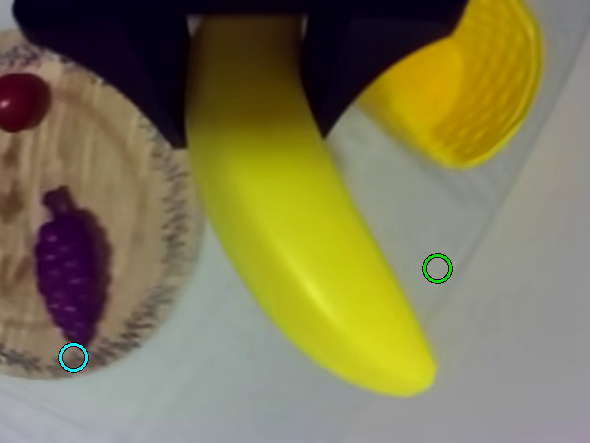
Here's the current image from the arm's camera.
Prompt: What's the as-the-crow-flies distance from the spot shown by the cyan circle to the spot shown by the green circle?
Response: 0.414 m

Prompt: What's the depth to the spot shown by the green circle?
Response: 0.523 m

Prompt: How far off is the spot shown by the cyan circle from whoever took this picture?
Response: 0.395 m

